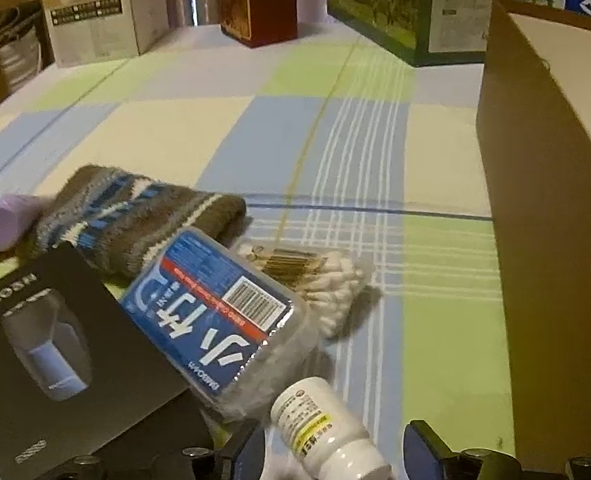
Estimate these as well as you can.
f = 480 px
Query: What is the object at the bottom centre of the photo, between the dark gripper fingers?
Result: A small white bottle
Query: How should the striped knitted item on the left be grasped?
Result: It should be pinched gently at a raised fold, as it is soft and will deform under pressure.
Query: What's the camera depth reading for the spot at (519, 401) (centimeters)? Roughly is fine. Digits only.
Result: 18
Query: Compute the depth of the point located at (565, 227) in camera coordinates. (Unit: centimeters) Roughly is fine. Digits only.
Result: 15
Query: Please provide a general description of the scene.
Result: Several small items rest on a table covered with a pastel checked cloth, including a striped knitted item, a clear container with a blue label and a small white bottle. A black box stands at the lower left and a brown cardboard box at the right edge. Further boxes are partly visible along the top.
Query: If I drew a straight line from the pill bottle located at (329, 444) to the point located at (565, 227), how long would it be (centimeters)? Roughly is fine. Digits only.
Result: 11
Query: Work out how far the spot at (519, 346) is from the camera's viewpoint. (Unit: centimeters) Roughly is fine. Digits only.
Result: 20
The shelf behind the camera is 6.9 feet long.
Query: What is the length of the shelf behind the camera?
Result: The shelf behind the camera is 6.9 feet long.
